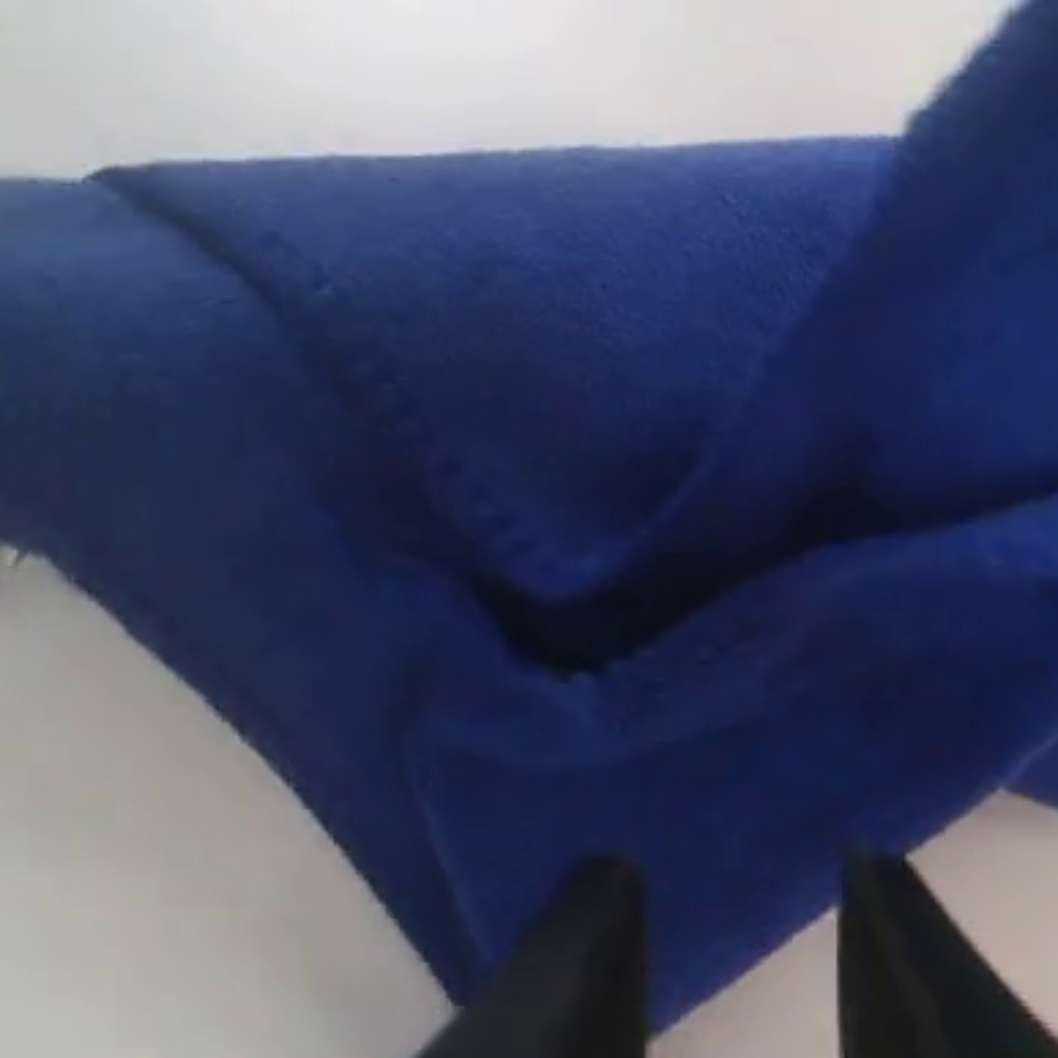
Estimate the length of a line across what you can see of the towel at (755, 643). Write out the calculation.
Real size ~ 11.3 cm
Edges: (677, 148), (800, 928)
Size in pixels = sqrt((800 - 677)**2 + (928 - 148)**2) = 790 px
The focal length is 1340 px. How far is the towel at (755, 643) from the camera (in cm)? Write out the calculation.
Distance = focal length * real size / size in pixels = 1340 * 11.3 / 790 = 19.2 cm
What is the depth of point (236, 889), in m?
0.194
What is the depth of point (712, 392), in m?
0.183
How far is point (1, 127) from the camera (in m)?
0.228
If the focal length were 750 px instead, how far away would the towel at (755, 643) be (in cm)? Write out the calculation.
Distance = focal length * real size / size in pixels = 750 * 11.3 / 790 = 10.7 cm
